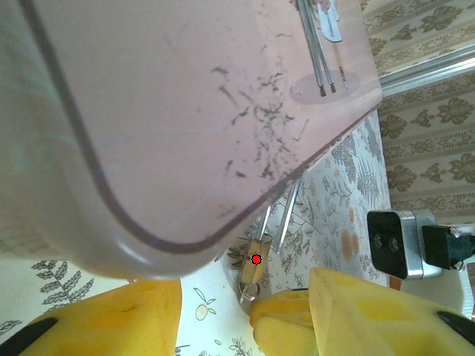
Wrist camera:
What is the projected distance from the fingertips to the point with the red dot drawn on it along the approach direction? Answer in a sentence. The along-axis distance from the fingertips to the point with the red dot drawn on it works out to 7.2 cm.
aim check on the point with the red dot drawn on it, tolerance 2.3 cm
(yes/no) no
